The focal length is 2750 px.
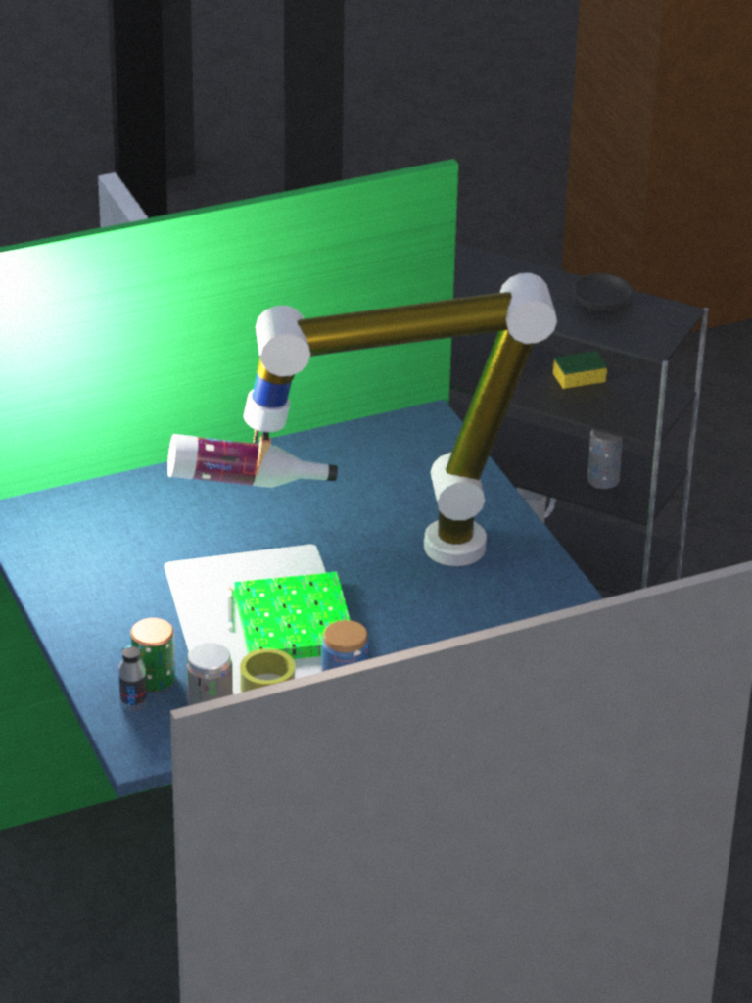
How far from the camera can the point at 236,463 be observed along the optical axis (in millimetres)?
4900

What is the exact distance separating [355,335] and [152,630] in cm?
61.9

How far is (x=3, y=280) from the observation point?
494.3 centimetres

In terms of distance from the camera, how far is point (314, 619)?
4.88 metres

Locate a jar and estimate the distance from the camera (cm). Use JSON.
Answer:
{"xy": [209, 673], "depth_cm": 460.7}

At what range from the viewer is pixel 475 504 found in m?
4.99

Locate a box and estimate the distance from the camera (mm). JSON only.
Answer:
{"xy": [289, 612], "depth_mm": 4898}

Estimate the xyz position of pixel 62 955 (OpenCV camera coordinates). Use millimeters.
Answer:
(-615, 890, 5386)

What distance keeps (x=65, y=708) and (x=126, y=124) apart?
2.40 m

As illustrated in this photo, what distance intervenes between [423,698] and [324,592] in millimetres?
734

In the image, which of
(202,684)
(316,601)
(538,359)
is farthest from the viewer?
(538,359)

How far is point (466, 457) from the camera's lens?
4.95 meters

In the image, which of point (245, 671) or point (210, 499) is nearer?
point (245, 671)

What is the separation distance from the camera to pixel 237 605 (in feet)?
16.21

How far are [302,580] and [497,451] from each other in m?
0.93

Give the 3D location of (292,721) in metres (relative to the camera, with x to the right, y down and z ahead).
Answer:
(-0.127, 0.333, 4.162)

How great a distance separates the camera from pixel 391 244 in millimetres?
5247

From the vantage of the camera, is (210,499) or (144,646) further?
(210,499)

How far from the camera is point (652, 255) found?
7.08 meters
